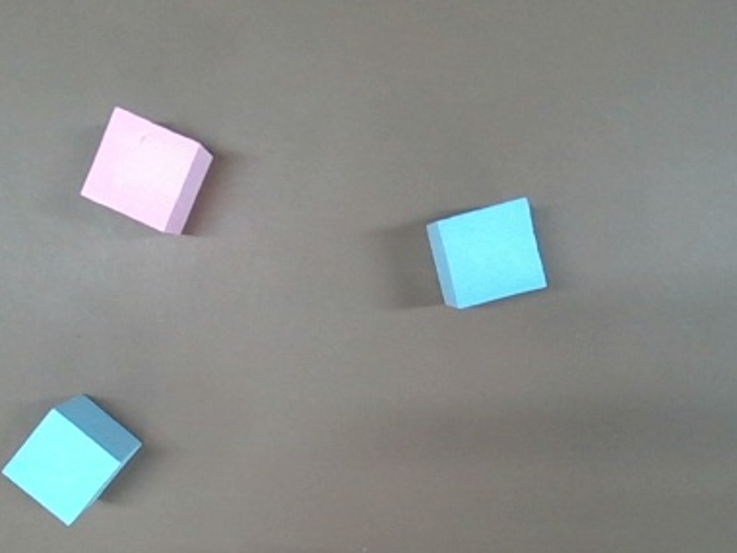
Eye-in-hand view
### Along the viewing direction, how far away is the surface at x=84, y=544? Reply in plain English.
Close to 55.2 cm.

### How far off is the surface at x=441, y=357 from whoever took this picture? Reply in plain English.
Depth: 56.1 cm.

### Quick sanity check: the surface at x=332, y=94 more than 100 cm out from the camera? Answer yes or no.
no

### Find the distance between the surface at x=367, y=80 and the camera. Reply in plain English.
The surface at x=367, y=80 sits about 55.7 cm away.

